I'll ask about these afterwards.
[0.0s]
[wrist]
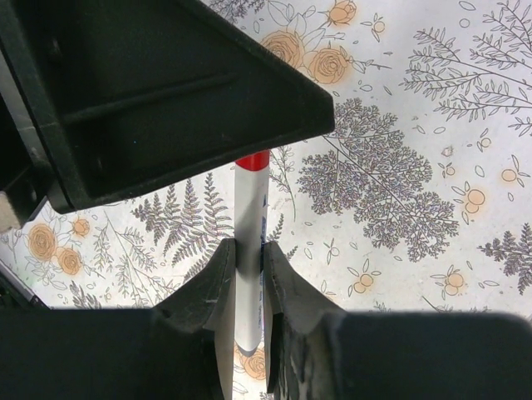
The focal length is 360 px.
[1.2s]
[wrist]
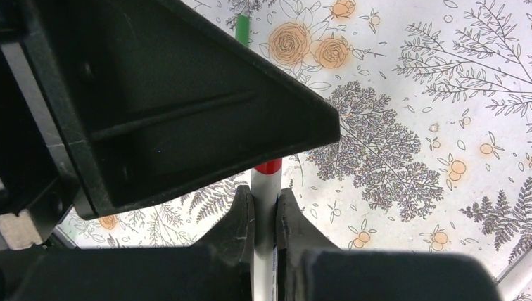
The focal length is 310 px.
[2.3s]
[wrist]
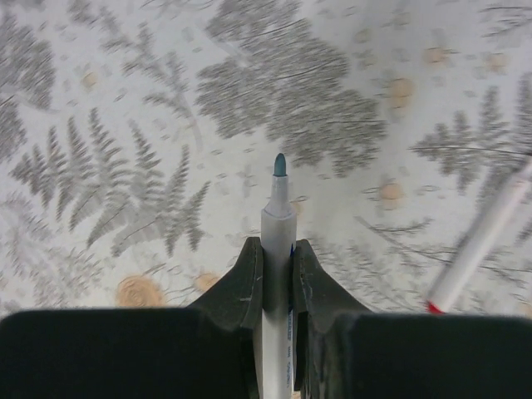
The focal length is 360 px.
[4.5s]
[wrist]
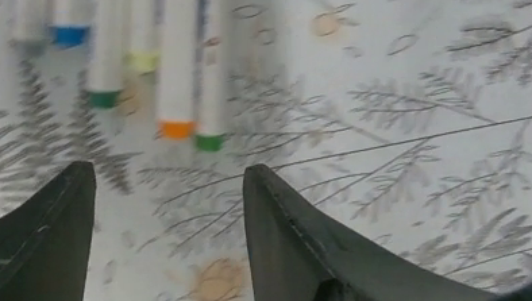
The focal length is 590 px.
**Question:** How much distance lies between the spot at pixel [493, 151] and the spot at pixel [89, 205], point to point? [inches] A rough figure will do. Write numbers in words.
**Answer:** Seven inches

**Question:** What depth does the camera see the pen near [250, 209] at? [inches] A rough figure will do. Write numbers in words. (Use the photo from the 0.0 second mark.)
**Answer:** Five inches

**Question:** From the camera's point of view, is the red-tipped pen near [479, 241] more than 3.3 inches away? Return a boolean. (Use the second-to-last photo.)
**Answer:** True

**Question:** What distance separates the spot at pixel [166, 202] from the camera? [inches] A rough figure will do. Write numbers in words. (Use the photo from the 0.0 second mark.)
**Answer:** Thirteen inches

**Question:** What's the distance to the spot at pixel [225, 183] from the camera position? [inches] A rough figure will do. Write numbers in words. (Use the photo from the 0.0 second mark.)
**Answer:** Twelve inches

